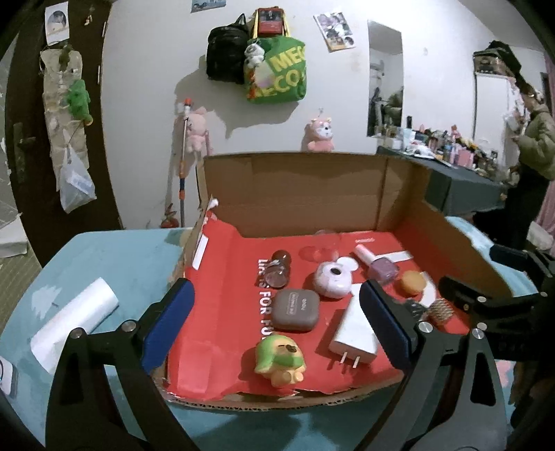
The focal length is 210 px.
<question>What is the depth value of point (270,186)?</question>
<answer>Approximately 30.9 centimetres.</answer>
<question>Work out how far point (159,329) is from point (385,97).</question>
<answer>Approximately 157.1 centimetres.</answer>
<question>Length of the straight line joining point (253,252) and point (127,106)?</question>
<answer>Approximately 132.6 centimetres.</answer>
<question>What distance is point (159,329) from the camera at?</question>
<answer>Approximately 6.9 centimetres.</answer>
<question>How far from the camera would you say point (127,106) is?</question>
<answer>Approximately 94.5 centimetres.</answer>
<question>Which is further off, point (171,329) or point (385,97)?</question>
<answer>Point (385,97).</answer>
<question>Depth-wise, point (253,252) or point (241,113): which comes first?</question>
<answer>Point (253,252).</answer>
